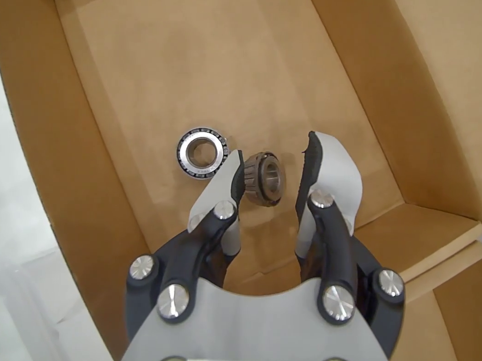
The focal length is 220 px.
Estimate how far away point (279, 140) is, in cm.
17.0
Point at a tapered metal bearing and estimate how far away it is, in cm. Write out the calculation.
Position in the image: (262, 179)
Edges: (264, 152), (264, 206)
Size in the image = 206 - 152 = 54 px
Physical size: about 3.2 cm
Distance = focal length * physical size / size in the image = 220 * 3.2 / 54 = 13.0 cm
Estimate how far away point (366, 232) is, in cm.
16.1
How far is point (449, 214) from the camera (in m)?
0.13
